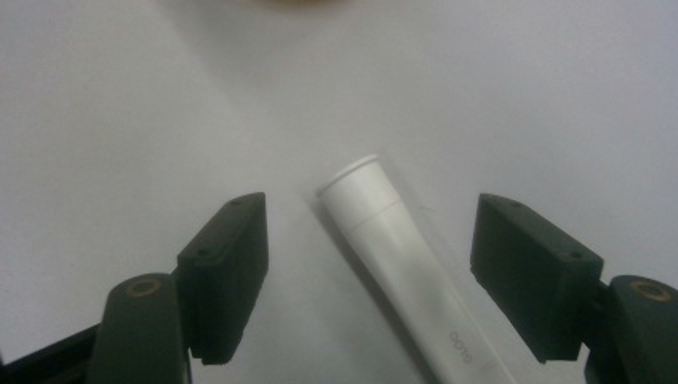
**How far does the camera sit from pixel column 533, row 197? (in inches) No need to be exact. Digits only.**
6

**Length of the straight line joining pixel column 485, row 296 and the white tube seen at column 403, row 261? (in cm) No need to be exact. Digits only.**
5

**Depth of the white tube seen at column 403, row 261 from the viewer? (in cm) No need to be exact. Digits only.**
11

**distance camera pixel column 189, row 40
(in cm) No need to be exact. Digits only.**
15

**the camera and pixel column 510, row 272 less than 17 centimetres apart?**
yes

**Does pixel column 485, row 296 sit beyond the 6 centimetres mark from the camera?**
yes

